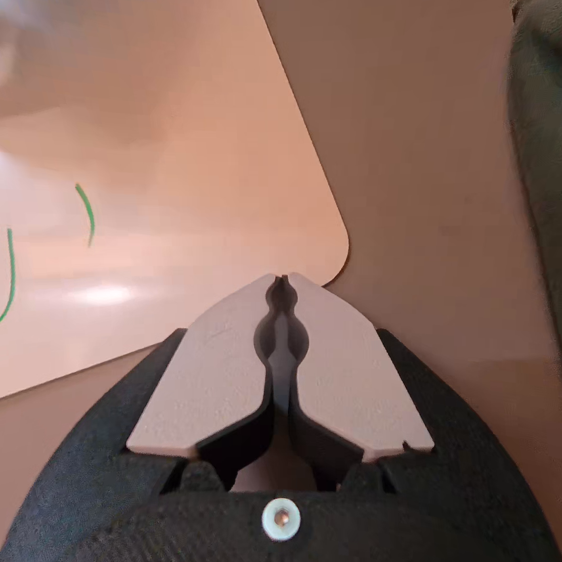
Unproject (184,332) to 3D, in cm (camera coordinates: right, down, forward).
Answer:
(-2.8, 1.6, 9.4)

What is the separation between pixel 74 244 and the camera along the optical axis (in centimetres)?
15.6

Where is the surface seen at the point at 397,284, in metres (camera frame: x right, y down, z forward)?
(0.055, 0.002, 0.149)

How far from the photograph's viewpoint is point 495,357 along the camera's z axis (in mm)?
142

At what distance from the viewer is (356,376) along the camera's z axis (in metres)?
0.079

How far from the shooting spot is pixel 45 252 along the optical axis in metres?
0.155

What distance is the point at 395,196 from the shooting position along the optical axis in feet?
0.516

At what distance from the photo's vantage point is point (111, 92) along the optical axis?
0.558 ft

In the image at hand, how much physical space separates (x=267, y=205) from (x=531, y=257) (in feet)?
0.418

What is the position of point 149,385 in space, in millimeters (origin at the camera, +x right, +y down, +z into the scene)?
(-32, 26, 76)

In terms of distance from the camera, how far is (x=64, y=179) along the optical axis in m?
0.162

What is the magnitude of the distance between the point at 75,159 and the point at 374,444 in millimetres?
182

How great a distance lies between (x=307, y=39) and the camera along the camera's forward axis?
0.174 metres

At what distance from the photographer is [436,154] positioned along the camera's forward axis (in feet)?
0.528

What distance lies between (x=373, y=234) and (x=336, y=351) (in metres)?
0.084
